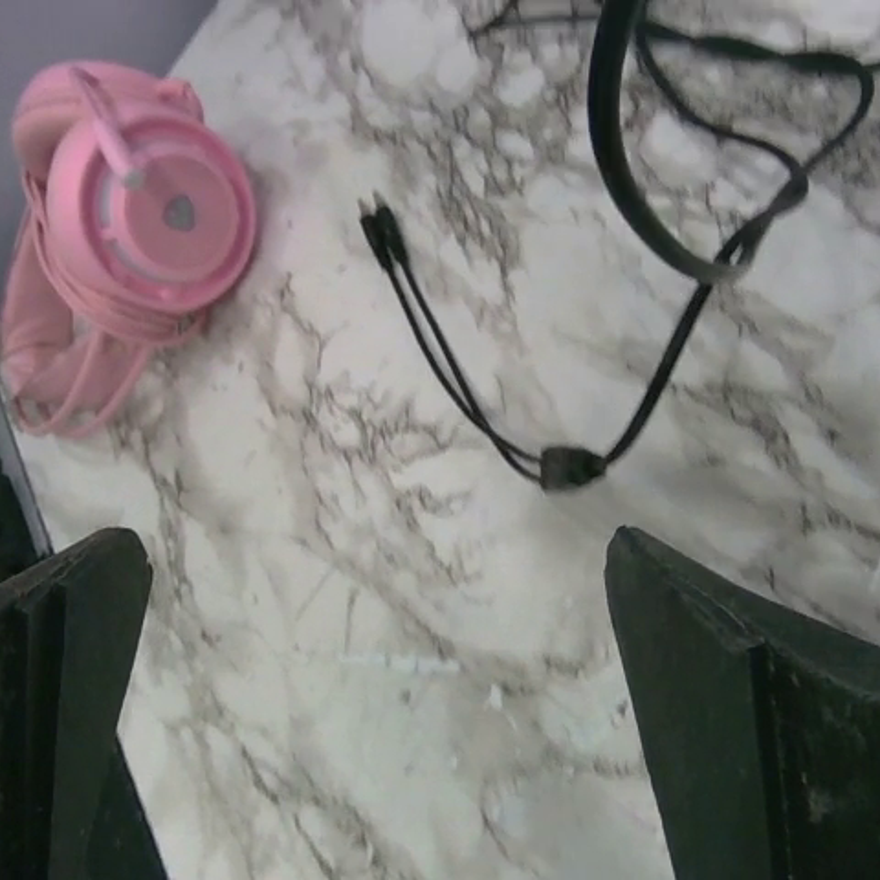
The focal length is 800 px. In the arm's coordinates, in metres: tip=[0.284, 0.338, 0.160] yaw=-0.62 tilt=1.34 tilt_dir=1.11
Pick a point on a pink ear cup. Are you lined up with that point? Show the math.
Pink ear cup: pixel (134, 246)
Where the gripper would land if it went straight down: (636, 650)
Offset right in the image ≈ -0.191 m
Offset up in the image ≈ 0.198 m
Image right, in the arm's axes = (cos(yaw), sin(yaw)) = (cos(-0.62), sin(-0.62)) = (0.814, -0.581)
Image up, in the arm's axes = (-sin(yaw), cos(yaw)) = (0.581, 0.814)
Move = offset right × image right + offset up × image up = -0.191 × (0.814, -0.581) + 0.198 × (0.581, 0.814) = (-0.040, 0.272) m
Target = tip + move = (0.284, 0.338) + (-0.040, 0.272) = (0.244, 0.610) m
Length of the move = √((-0.040)² + 0.272²) = 0.275 m
Lined up (within 0.02 m)? 0.275 ≥ 0.02, so no
